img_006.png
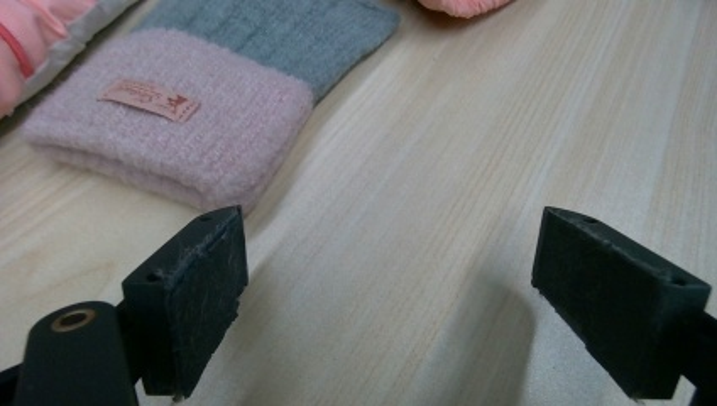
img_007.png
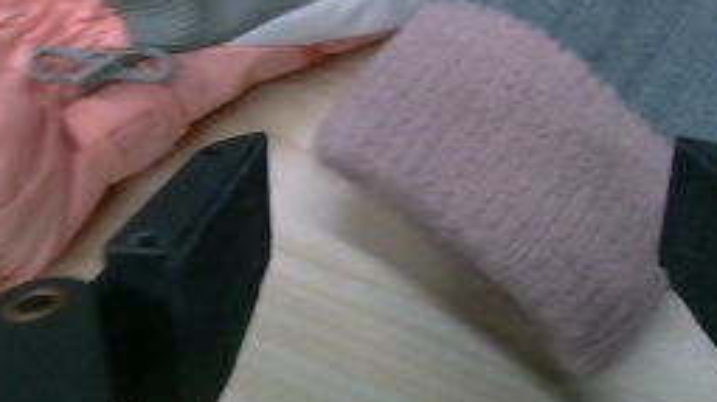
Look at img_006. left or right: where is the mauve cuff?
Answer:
left
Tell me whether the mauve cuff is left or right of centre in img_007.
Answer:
right
